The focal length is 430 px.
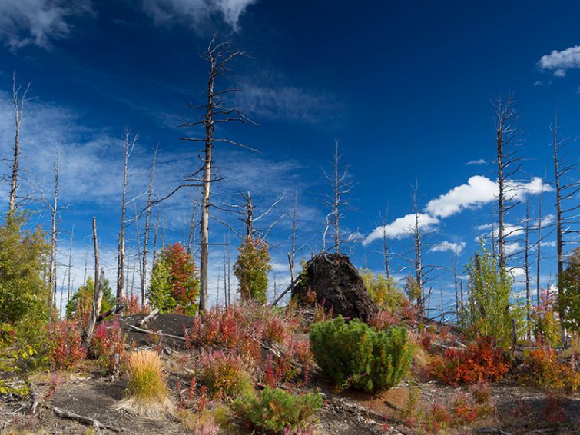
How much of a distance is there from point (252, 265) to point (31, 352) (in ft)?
42.4

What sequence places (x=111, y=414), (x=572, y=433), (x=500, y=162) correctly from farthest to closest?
(x=500, y=162)
(x=572, y=433)
(x=111, y=414)

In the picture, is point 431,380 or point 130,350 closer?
point 130,350

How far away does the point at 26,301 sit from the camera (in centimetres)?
1017

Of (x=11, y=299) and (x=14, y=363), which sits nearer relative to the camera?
(x=14, y=363)

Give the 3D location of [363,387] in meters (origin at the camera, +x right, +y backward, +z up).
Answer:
(1.56, -9.06, -3.60)

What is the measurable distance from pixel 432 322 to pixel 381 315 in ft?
19.9

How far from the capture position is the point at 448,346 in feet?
48.8

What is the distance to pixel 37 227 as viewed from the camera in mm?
11264

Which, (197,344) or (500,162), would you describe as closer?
(197,344)

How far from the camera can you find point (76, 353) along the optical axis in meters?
8.19

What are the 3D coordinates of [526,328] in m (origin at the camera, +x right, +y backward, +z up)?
(7.69, -14.10, -3.62)

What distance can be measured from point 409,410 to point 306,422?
2.61m

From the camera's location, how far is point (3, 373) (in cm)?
808

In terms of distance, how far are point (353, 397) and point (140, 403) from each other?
14.5 feet

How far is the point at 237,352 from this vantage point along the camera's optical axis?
946cm

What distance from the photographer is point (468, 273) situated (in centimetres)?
1458

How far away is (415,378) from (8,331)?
10.3 meters

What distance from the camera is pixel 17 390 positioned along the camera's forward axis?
240 inches

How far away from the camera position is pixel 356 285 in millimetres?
15427

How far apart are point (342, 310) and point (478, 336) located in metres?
4.37

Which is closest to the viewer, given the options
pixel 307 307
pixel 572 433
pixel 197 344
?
pixel 572 433

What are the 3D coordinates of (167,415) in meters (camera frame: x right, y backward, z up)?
(-2.00, -6.90, -3.24)
